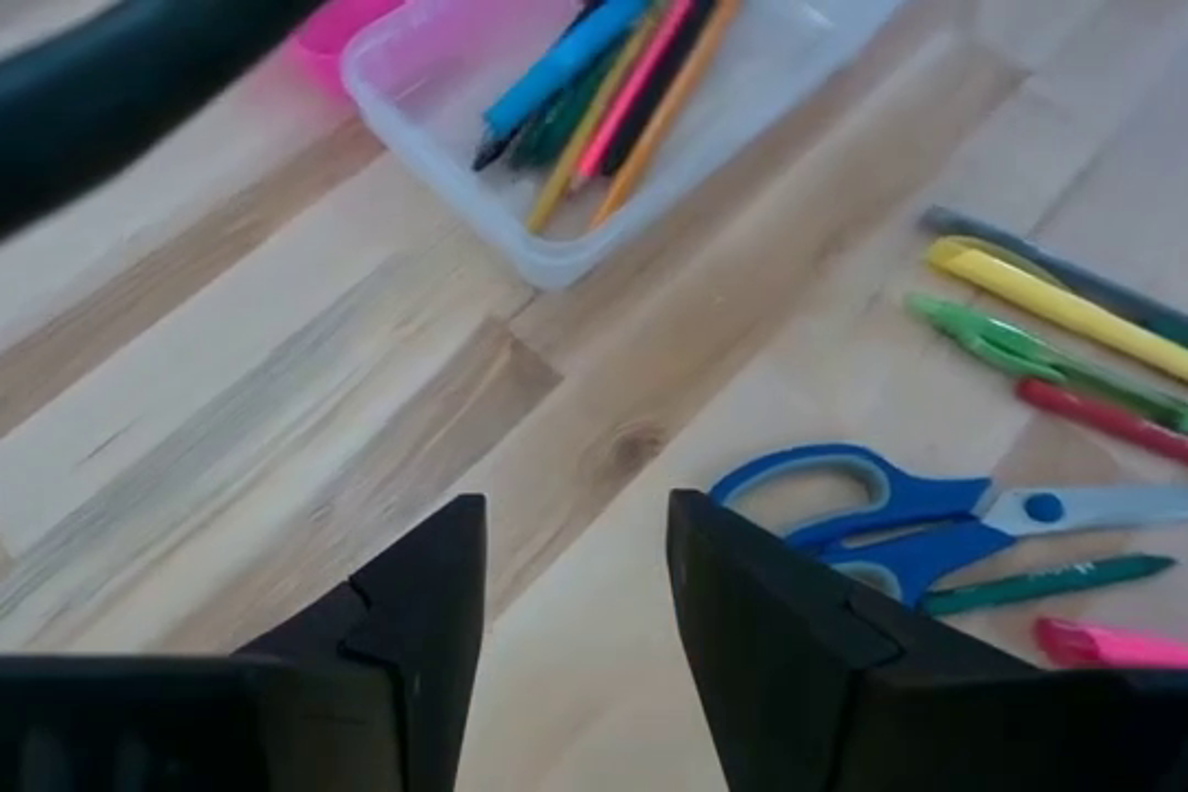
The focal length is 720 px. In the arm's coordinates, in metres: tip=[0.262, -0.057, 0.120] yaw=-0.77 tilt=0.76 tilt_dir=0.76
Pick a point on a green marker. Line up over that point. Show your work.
Green marker: pixel (1085, 575)
Spot straight below the gripper: (535, 626)
Gap right in the image: about 0.178 m
Gap up in the image: about 0.014 m
Image right, in the arm's axes = (cos(yaw), sin(yaw)) = (cos(-0.77), sin(-0.77)) = (0.718, -0.696)
Image up, in the arm's axes = (-sin(yaw), cos(yaw)) = (0.696, 0.718)
Move = gap right * image right + gap up * image up = 0.178 * (0.718, -0.696) + 0.014 * (0.696, 0.718) = (0.138, -0.114) m
New position = tip + move = (0.262, -0.057) + (0.138, -0.114) = (0.400, -0.171) m
Distance to move = sqrt(0.138^2 + (-0.114)^2) = 0.179 m
Already lined up (within 0.02 m)? 0.179 >= 0.02, so no
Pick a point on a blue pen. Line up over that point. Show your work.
Blue pen: pixel (546, 84)
Spot straight below the gripper: (535, 626)
Gap right in the image: about 0.007 m
Gap up in the image: about 0.214 m
Image right, in the arm's axes = (cos(yaw), sin(yaw)) = (cos(-0.77), sin(-0.77)) = (0.718, -0.696)
Image up, in the arm's axes = (-sin(yaw), cos(yaw)) = (0.696, 0.718)
Move = gap right * image right + gap up * image up = 0.007 * (0.718, -0.696) + 0.214 * (0.696, 0.718) = (0.154, 0.149) m
New position = tip + move = (0.262, -0.057) + (0.154, 0.149) = (0.416, 0.092) m
Distance to move = sqrt(0.154^2 + 0.149^2) = 0.214 m
Already lined up (within 0.02 m)? 0.214 >= 0.02, so no
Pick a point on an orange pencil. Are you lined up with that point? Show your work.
Orange pencil: pixel (694, 69)
Spot straight below the gripper: (535, 626)
Gap right in the image: about 0.074 m
Gap up in the image: about 0.237 m
Image right, in the arm's axes = (cos(yaw), sin(yaw)) = (cos(-0.77), sin(-0.77)) = (0.718, -0.696)
Image up, in the arm's axes = (-sin(yaw), cos(yaw)) = (0.696, 0.718)
Move = gap right * image right + gap up * image up = 0.074 * (0.718, -0.696) + 0.237 * (0.696, 0.718) = (0.218, 0.119) m
New position = tip + move = (0.262, -0.057) + (0.218, 0.119) = (0.480, 0.062) m
Distance to move = sqrt(0.218^2 + 0.119^2) = 0.248 m
Lined up (within 0.02 m)? 0.248 >= 0.02, so no
